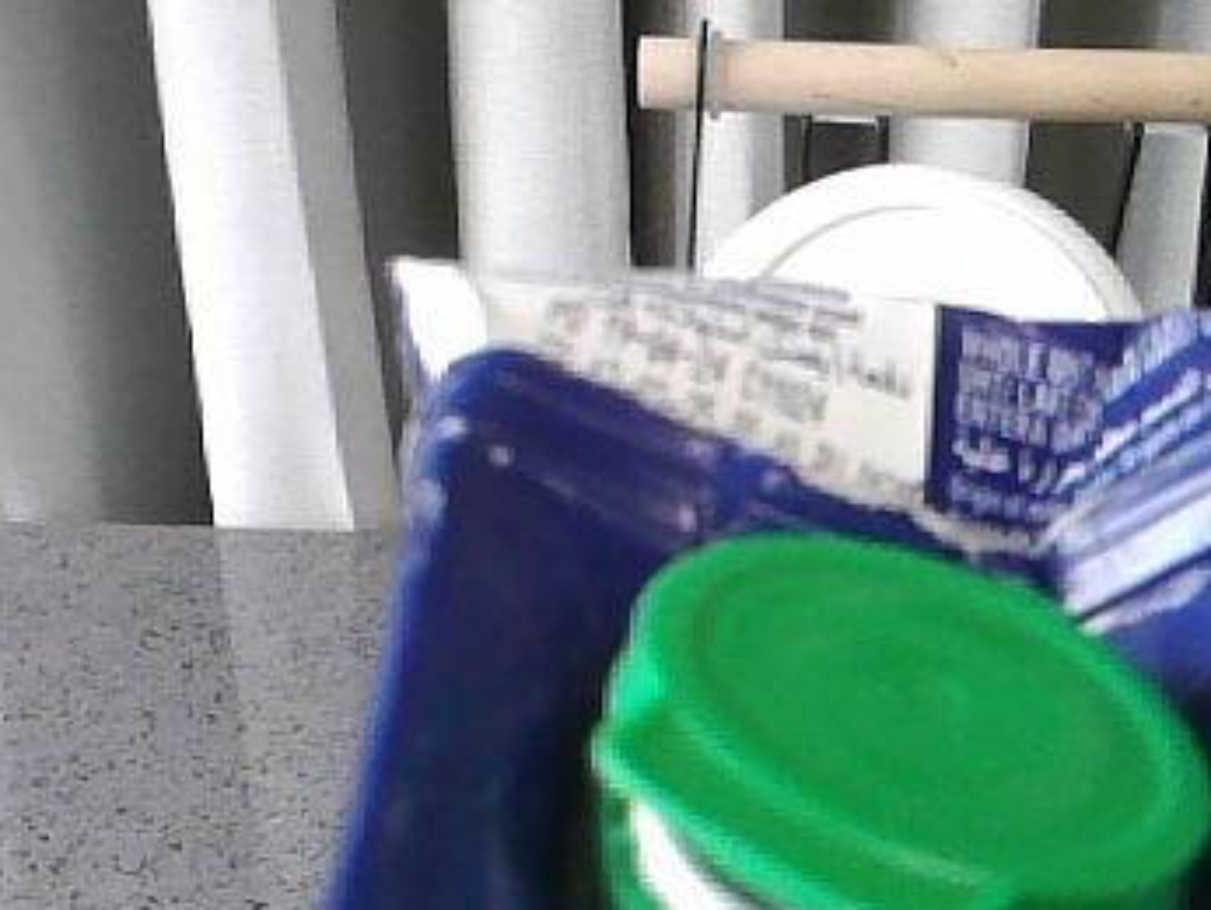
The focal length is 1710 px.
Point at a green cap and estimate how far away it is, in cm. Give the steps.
Pixel: (883, 736)
Edges: (622, 659), (1200, 852)
Span in pixels = sqrt((1200 - 622)**2 + (852 - 659)**2) = 609 px
Physical span ~ 2.9 cm
Distance from the camera = focal length * physical span / span in pixels = 1710 * 2.9 / 609 = 8.1 cm
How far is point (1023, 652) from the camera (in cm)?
9.0
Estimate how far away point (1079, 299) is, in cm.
28.1
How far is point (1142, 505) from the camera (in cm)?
10.8
